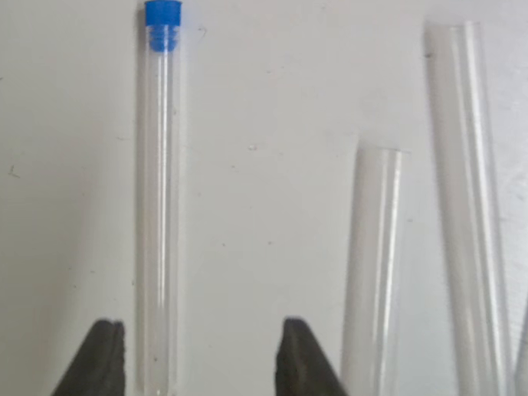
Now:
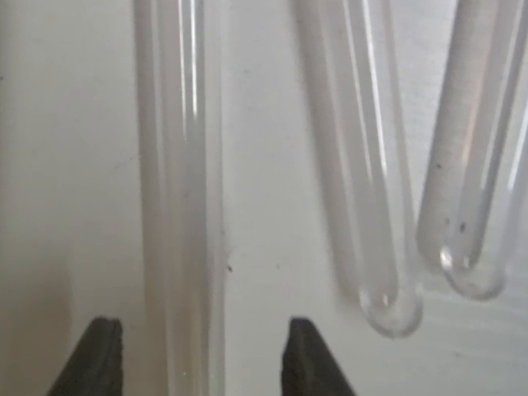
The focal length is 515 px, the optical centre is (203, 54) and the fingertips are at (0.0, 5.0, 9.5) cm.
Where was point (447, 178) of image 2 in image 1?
out of view
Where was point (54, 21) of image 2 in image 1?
[306, 217]
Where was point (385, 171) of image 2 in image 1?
[495, 337]
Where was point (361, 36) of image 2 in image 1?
[483, 256]
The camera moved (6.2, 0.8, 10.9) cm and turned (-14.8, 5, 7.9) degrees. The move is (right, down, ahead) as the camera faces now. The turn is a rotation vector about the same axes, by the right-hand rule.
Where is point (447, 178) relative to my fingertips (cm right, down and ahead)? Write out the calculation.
In image 1: out of view, so can't triangulate
Estimated depth ≈ 11.6 cm
Right of the camera ≈ 5.5 cm
Down from the camera ≈ 2.6 cm
Offset = (right, down, depth) − fingertips = (5.5, 2.6, 11.6) − (0.0, 5.0, 9.5) = (5.5, -2.4, 2.1) cm
Would the fingertips close on that exact spot? no
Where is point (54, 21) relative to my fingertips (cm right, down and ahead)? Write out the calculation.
In image 1: (306, 217)
Lens distortion: small
Corrected for the turn = (306, 217) rotated by (14.8, -5, -7.9) degrees = (268, 66)
Disparity in x = 268 − 54 = 214 px
Pixels from centre = 268 − 203 = 65 px
Depth = (focal length × move right − pixels from centre × move ahead) / disparity = (515 × 6.2 − 65 × 10.9) / 214 = (3193 − 708.5) / 214 = 2484.5 / 214 = 11.6 cm
Right of the camera = (x − centre x) × depth / focal length = (54 − 203) × 11.6 / 515 = -3.4 cm
Down from the camera = (y − centre y) × depth / focal length = (21 − 54) × 11.6 / 515 = -0.7 cm
Offset = (right, down, depth) − fingertips = (-3.4, -0.7, 11.6) − (0.0, 5.0, 9.5) = (-3.4, -5.7, 2.1) cm
Would the fingertips close on that exact spot? no
